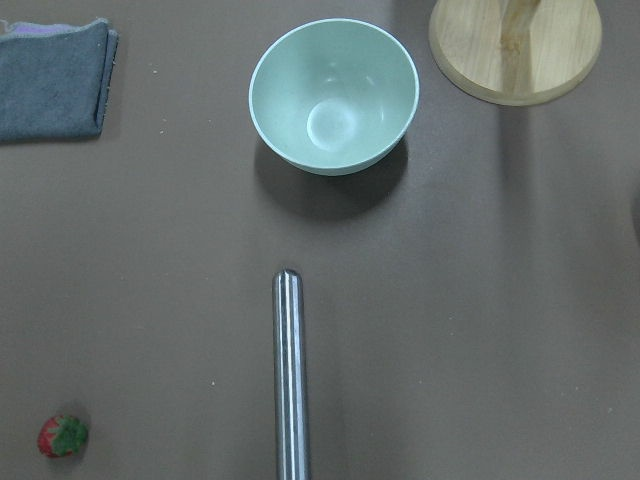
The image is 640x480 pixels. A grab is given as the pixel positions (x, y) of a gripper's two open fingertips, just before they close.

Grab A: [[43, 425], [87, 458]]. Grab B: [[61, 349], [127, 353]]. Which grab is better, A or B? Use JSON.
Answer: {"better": "A", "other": "misses"}

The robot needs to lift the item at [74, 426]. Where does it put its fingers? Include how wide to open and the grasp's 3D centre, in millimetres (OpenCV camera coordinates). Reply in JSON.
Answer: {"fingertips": [[67, 400], [71, 468]], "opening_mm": 50, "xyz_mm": [-198, 154, 363]}

